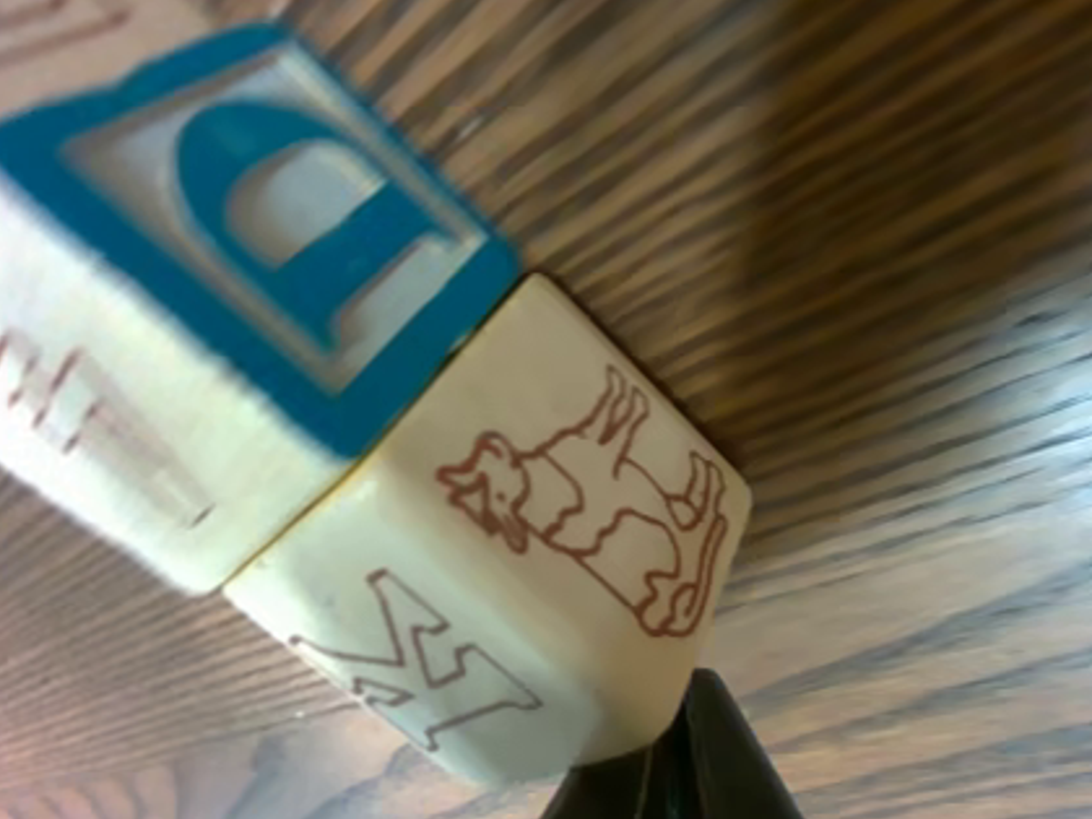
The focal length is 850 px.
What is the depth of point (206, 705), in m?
0.167
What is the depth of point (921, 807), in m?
0.116
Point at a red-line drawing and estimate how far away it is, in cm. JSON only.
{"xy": [565, 490], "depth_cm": 6.9}
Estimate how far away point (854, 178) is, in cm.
6.6
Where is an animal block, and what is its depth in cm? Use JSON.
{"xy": [492, 581], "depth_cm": 6.2}
